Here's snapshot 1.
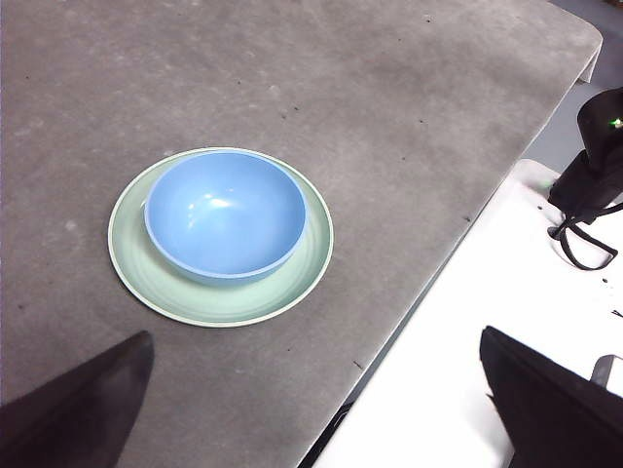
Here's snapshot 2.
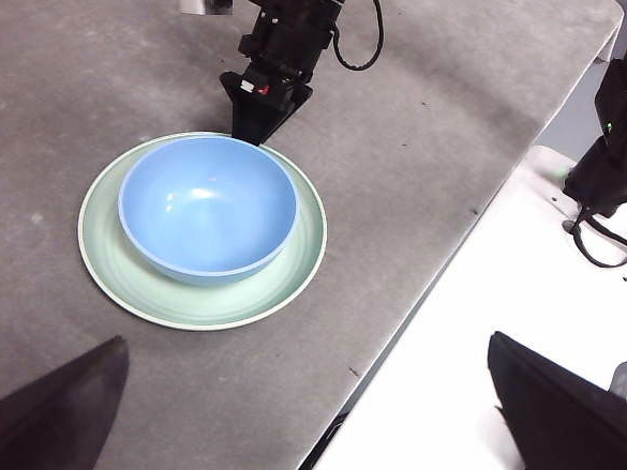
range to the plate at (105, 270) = 384mm.
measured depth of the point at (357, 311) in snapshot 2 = 409mm.
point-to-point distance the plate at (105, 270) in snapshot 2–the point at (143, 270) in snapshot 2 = 28mm.
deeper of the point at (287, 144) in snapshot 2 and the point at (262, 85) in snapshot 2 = The point at (287, 144) in snapshot 2.
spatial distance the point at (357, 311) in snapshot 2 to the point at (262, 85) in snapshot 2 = 214mm.
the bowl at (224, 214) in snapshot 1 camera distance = 437mm.
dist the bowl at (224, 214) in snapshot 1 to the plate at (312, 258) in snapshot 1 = 99mm.
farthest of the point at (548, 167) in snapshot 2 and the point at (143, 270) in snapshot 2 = The point at (548, 167) in snapshot 2.
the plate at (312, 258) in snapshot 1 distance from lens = 422mm.
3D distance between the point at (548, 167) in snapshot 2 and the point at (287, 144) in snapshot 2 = 294mm.
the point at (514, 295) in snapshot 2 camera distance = 442mm.
